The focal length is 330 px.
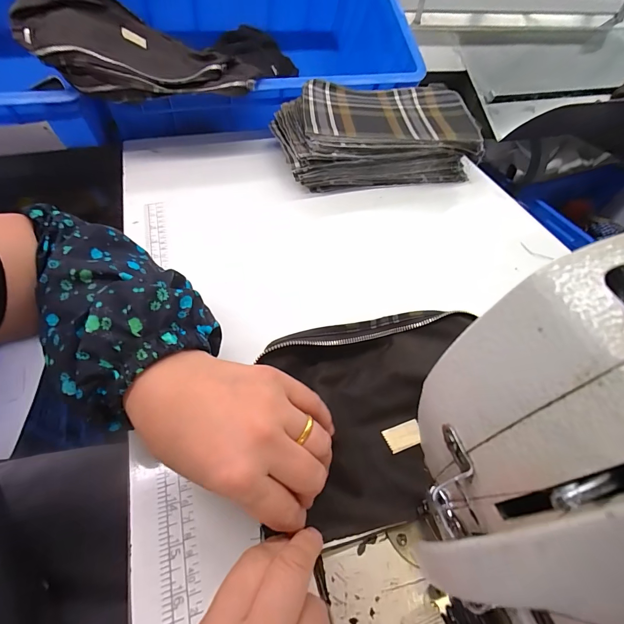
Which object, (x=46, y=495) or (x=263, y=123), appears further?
(x=263, y=123)

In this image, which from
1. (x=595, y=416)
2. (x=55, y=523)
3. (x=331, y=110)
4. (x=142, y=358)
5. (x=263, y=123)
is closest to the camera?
(x=595, y=416)

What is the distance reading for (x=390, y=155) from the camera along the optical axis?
0.472m

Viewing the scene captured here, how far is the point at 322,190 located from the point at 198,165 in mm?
187

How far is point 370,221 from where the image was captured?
47.1cm

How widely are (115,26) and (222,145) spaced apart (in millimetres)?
195

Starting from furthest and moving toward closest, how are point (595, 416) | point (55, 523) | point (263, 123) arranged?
point (263, 123) → point (55, 523) → point (595, 416)

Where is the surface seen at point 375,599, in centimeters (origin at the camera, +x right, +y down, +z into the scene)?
(4.1, 18.3, 21.2)

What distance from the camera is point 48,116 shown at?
1.462ft

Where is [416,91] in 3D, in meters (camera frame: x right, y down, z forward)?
(0.165, -0.350, 0.530)

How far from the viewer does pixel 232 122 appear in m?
0.538

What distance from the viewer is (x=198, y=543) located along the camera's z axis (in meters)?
0.224

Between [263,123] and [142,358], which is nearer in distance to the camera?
[142,358]

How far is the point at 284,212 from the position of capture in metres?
0.460

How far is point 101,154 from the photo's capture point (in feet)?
1.691

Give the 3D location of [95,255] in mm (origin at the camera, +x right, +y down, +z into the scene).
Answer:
(-177, -46, 273)

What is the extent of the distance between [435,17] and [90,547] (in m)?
1.283

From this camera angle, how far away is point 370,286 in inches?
19.74

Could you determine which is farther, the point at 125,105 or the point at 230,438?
the point at 125,105

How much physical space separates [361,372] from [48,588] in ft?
1.090

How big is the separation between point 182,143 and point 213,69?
0.117 meters

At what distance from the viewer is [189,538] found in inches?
8.86

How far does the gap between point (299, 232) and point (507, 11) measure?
103.0cm
